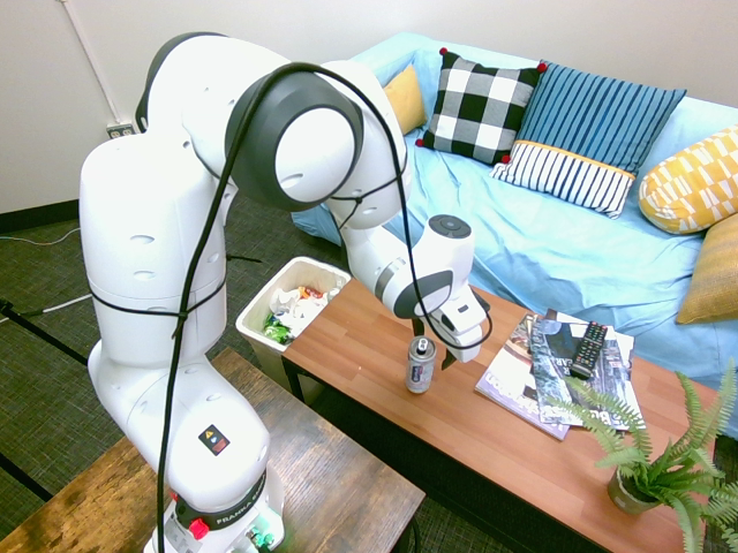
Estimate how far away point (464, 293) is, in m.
0.782
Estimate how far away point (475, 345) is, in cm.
80.0
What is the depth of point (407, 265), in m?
0.686
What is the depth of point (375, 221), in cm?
51.8
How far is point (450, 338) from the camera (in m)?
0.828
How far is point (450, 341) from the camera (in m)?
0.834
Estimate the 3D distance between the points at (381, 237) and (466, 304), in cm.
19.0
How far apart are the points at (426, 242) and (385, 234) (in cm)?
7.8
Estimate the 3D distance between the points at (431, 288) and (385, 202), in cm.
22.0
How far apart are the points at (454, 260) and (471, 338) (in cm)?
15.8
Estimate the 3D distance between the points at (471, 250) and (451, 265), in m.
0.042
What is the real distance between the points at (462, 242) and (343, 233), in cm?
18.2
